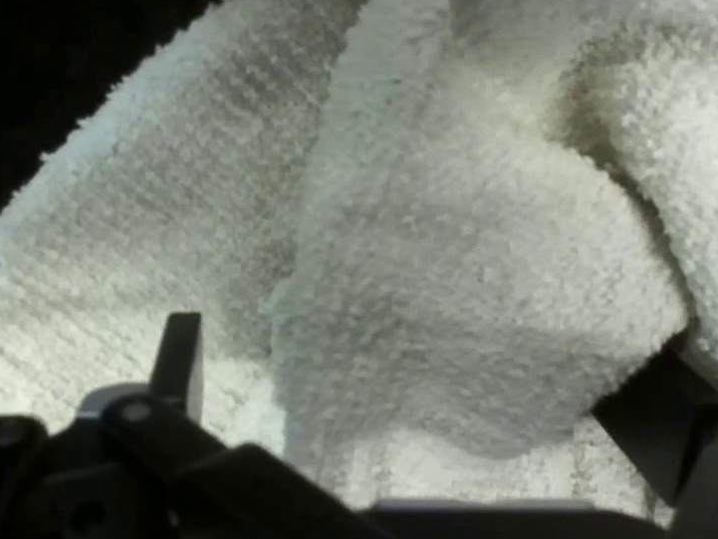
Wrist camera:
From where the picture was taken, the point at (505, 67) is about 129 millimetres away.
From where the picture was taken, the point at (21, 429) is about 103 millimetres away.
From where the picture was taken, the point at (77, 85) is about 156 millimetres away.
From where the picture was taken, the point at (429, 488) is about 160 millimetres away.
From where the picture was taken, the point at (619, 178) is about 136 millimetres away.
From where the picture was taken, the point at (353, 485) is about 152 millimetres away.
